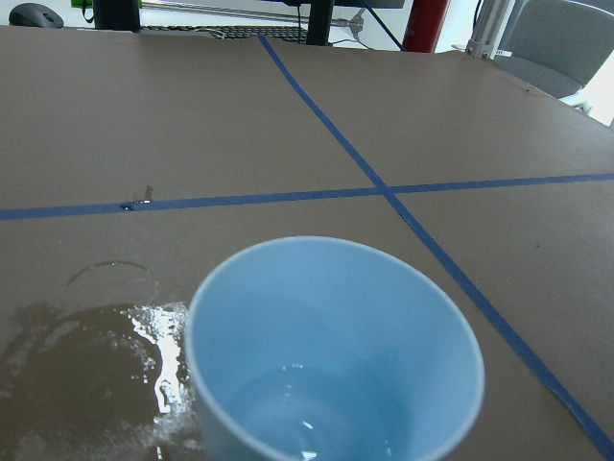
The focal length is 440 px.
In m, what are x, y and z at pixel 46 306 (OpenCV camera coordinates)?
(-0.124, 0.037, 0.210)

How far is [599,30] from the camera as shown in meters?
1.587

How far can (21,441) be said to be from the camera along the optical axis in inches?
6.33

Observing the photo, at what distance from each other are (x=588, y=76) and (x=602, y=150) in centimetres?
143.7

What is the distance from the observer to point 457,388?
11.8 cm

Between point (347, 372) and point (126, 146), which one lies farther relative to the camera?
point (126, 146)

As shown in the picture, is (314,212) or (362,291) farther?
(314,212)

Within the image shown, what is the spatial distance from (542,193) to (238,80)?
33.3 cm

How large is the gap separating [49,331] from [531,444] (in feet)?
0.722

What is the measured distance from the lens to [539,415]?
0.673 feet

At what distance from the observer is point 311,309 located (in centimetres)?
15.6

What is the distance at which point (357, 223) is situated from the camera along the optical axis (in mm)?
308

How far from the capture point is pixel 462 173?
397mm

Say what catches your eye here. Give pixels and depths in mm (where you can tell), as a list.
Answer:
- little water (312,419)
- cup (331,345): 163 mm
- wet spill (157,345): 203 mm

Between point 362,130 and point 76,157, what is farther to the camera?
point 362,130

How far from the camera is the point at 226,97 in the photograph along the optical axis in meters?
0.451

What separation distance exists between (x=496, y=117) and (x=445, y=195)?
0.235 metres

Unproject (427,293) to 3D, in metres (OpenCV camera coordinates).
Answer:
(0.036, 0.019, 0.134)
